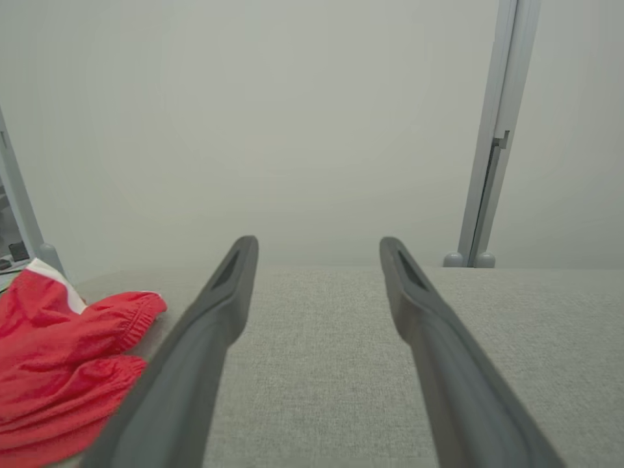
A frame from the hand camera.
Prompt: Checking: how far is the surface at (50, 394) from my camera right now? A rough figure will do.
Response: Maybe 8 inches.

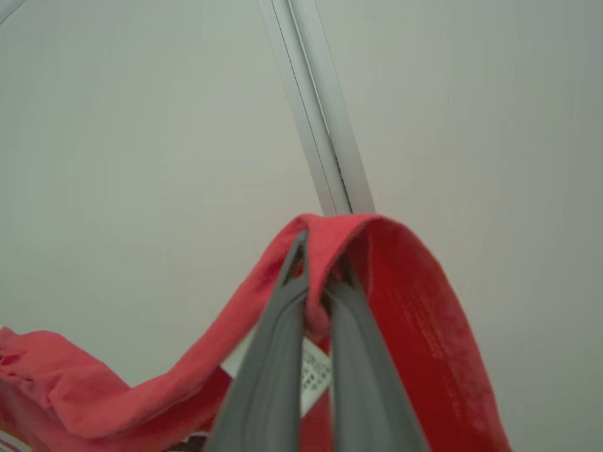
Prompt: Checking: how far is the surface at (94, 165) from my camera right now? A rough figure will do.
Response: Maybe 21 inches.

